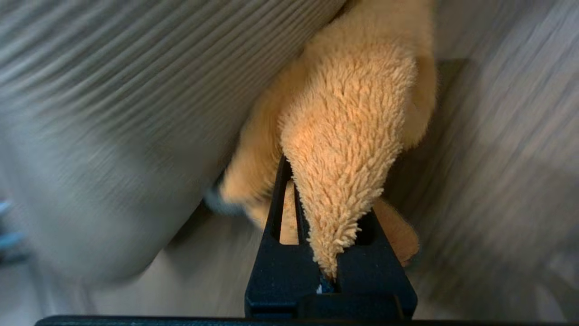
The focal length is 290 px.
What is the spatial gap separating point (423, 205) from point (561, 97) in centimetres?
6.9

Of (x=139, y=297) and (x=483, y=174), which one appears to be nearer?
(x=483, y=174)

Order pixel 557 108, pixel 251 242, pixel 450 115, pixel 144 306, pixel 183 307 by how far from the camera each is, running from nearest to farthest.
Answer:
pixel 557 108 → pixel 450 115 → pixel 251 242 → pixel 183 307 → pixel 144 306

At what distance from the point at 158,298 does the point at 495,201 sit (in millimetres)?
483

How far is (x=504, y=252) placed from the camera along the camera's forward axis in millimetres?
124

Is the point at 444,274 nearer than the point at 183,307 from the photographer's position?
Yes

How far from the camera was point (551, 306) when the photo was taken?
0.384 ft

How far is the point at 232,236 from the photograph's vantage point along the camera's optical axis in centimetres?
27.0

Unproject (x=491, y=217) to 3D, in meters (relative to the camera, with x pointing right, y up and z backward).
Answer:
(0.086, -0.023, -0.125)

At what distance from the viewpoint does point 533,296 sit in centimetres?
12.0

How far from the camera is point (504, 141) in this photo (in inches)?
4.57

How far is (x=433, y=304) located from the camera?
15.2cm

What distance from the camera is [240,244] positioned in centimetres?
26.4

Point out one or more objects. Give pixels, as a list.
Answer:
- fuzzy orange cloth (353, 117)

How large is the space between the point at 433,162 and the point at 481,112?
3.0cm

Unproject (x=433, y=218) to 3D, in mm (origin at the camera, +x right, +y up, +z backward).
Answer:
(70, -26, -143)

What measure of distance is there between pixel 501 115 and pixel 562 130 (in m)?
0.020

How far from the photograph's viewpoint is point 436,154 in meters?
0.137
